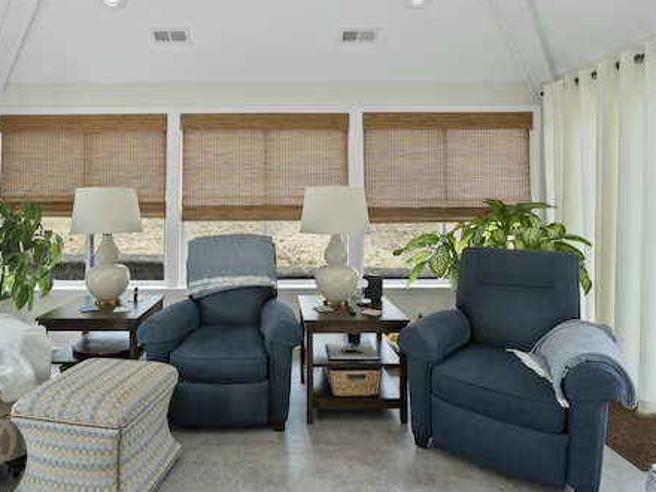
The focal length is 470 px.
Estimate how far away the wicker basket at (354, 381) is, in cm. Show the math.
Edges: (327, 382), (381, 382)
Real size ~ 30.1 cm
Size in the image = 381 - 327 = 54 px
Distance = focal length * real size / size in the image = 470 * 30.1 / 54 = 262.0 cm
